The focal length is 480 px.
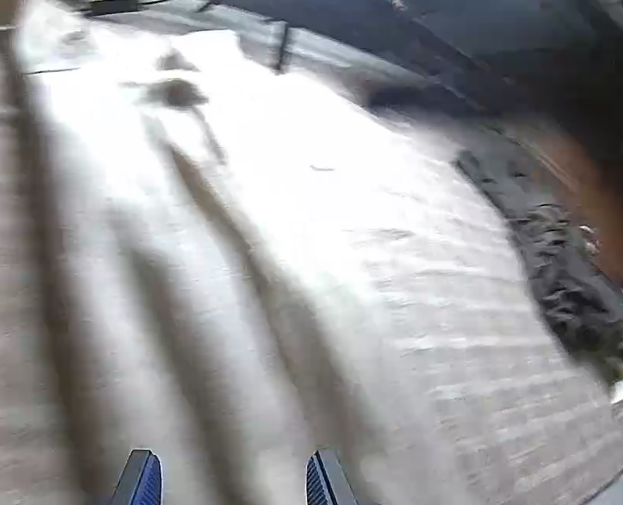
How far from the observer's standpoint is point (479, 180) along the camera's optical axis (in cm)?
66.0

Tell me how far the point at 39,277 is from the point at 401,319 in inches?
9.42

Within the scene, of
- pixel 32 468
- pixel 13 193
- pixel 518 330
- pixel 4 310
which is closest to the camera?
pixel 32 468

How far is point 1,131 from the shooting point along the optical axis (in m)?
0.288

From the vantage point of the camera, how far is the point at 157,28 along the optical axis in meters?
0.529

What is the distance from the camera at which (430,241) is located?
447 mm

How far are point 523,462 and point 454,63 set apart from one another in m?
0.736

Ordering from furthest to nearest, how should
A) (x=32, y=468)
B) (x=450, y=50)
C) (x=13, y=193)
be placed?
(x=450, y=50)
(x=13, y=193)
(x=32, y=468)

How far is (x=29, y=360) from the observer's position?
7.42 inches

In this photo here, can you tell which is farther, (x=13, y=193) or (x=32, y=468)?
(x=13, y=193)

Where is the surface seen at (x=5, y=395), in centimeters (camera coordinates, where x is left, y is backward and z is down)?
(13.3, -17.1, 5.9)

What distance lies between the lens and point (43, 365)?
0.625 ft

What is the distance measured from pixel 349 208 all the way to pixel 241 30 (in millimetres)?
391

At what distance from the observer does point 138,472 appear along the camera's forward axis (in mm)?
94

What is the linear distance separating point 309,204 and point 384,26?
495 mm

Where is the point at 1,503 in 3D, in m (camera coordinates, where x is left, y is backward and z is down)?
(0.120, -0.138, 0.095)

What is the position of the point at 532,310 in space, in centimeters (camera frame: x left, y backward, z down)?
(-24.0, -47.4, 5.3)

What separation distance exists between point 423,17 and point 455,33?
0.082 m

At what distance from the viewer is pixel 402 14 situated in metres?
0.710

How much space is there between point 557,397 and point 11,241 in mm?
445

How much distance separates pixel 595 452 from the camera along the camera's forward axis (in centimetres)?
36.6

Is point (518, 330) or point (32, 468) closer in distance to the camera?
point (32, 468)

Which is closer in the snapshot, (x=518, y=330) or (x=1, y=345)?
(x=1, y=345)
